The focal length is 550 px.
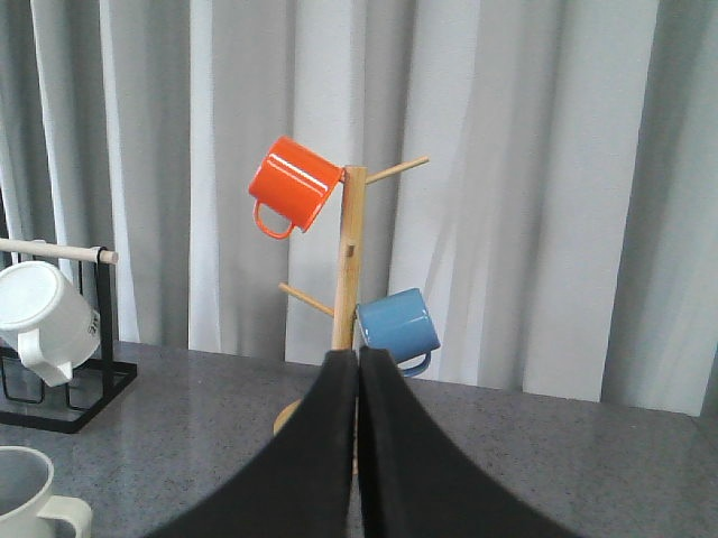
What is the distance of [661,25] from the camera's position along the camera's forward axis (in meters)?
0.584

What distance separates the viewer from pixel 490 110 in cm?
61.6

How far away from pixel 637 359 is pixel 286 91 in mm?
541

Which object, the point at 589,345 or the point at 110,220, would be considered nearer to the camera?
the point at 589,345

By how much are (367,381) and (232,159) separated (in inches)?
24.91

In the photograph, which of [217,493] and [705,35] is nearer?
[217,493]

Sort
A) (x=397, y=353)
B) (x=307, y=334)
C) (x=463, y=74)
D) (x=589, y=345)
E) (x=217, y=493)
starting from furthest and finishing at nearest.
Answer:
1. (x=307, y=334)
2. (x=589, y=345)
3. (x=463, y=74)
4. (x=397, y=353)
5. (x=217, y=493)

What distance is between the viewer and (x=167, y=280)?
777 mm

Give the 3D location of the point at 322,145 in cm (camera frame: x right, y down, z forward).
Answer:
(-3.9, -13.4, 66.8)

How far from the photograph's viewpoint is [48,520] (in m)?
0.358

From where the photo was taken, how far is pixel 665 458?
1.950 feet

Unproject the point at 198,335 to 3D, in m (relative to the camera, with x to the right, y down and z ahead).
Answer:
(-0.218, 0.110, 0.767)

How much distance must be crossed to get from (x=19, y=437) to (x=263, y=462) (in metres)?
0.609

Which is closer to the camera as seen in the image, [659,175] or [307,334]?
[659,175]

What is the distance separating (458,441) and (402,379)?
21.46 inches

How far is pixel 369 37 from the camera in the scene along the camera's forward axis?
24.95 inches

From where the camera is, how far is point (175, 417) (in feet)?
2.007

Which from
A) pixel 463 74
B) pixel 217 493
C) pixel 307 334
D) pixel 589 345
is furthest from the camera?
pixel 307 334

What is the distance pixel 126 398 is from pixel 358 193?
1.214 ft

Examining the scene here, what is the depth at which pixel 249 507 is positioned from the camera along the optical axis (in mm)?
61

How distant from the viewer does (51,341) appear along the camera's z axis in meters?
0.533

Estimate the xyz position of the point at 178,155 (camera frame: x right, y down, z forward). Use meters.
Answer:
(-0.232, -0.133, 0.730)

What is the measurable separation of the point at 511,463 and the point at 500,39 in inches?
17.53
